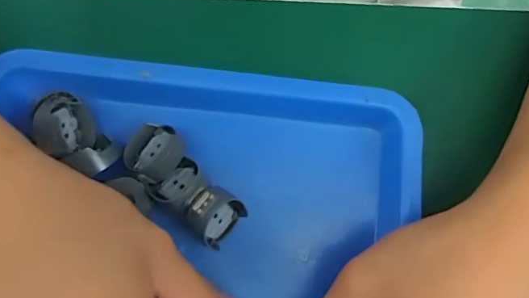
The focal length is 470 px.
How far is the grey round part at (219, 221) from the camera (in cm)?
22.5
